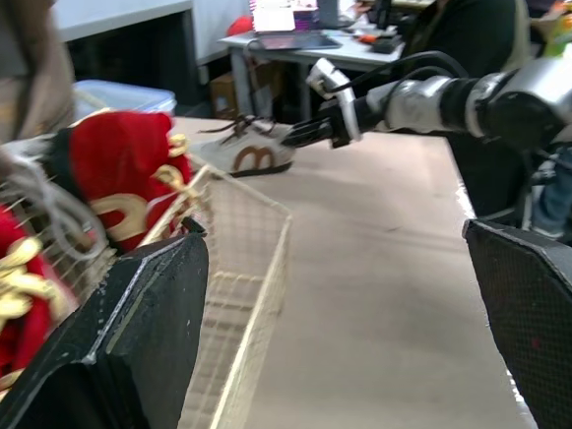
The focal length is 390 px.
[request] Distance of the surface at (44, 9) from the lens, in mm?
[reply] About 209 mm.
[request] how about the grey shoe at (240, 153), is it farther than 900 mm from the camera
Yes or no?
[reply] no
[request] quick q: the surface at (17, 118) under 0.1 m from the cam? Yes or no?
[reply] no
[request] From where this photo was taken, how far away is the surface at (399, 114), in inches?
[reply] Close to 18 in.
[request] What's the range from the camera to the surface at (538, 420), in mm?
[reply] About 70 mm.
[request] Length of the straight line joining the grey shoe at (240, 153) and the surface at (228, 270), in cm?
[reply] Close to 20 cm.
